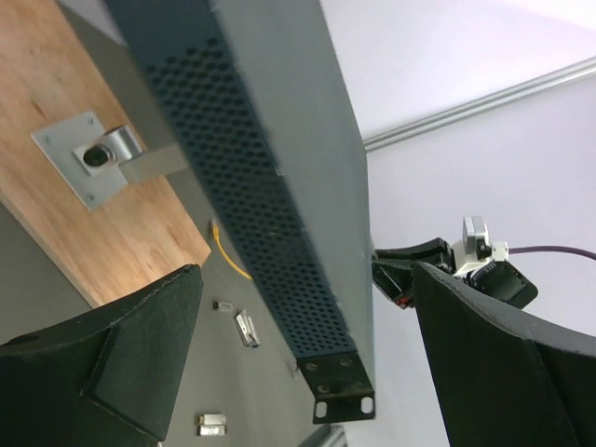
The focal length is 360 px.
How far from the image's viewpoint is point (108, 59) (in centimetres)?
52.9

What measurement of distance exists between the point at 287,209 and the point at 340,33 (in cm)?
81.4

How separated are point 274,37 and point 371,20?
0.740 meters

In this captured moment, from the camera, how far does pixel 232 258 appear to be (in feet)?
2.266

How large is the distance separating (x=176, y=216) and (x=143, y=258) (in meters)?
0.102

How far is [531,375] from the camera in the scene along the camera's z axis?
0.226 feet

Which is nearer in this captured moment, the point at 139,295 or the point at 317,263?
the point at 139,295

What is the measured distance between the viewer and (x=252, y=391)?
2.104 ft

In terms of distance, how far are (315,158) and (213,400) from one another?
0.457m

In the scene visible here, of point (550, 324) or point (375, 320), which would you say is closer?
point (550, 324)

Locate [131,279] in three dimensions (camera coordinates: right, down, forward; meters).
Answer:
(-0.214, 0.070, 0.454)

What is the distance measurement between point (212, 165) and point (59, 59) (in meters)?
0.406

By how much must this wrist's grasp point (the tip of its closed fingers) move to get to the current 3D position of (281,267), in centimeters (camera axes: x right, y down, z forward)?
(-1.2, 0.5, 5.0)

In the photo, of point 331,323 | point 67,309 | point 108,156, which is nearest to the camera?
point 331,323

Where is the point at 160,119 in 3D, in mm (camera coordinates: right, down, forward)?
(-237, -174, 603)

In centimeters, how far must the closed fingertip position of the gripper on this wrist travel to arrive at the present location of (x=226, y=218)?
6.0

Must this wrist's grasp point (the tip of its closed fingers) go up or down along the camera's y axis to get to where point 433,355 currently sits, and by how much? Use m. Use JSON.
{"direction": "down", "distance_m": 0.026}

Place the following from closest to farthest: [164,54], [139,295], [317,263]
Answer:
[139,295], [164,54], [317,263]

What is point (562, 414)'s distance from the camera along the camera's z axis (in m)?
0.062

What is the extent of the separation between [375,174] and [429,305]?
930 mm

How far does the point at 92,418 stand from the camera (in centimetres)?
7.6

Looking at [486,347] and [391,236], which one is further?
[391,236]

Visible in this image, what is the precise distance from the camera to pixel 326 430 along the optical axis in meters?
0.867

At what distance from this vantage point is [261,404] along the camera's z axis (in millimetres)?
652

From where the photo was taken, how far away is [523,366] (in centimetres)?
7.1

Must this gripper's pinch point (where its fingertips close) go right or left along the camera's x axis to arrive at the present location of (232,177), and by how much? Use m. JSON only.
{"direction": "left", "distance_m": 0.035}

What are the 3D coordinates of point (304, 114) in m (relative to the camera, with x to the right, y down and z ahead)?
(0.001, -0.073, 0.242)
